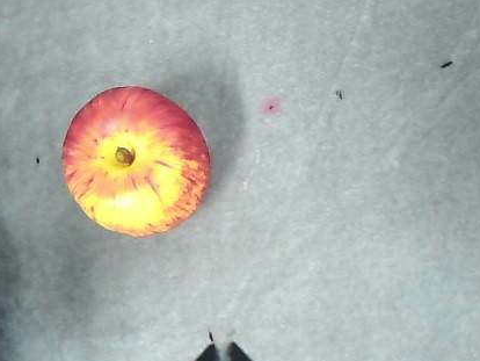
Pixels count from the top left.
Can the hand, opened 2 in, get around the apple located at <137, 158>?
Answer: no
